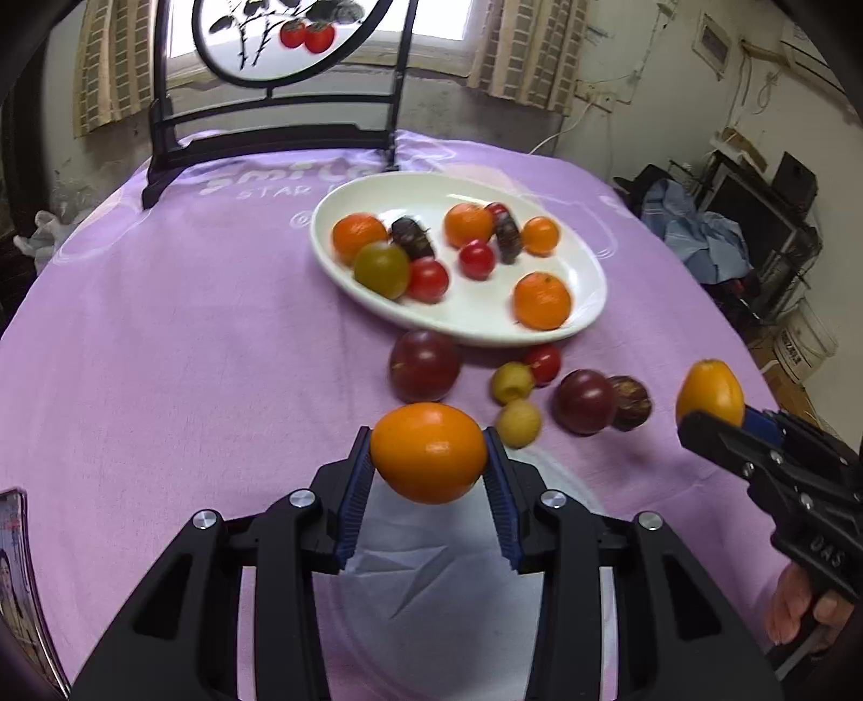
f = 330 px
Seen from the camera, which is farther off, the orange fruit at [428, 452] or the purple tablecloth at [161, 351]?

The purple tablecloth.

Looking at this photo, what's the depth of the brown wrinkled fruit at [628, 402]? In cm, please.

Approximately 19.1 centimetres.

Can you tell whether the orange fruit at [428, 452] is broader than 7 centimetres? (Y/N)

N.

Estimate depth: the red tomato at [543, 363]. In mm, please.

Approximately 201 millimetres.

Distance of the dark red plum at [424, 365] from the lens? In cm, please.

Approximately 16.8 centimetres.

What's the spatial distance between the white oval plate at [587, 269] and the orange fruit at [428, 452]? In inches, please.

Approximately 10.3 inches.

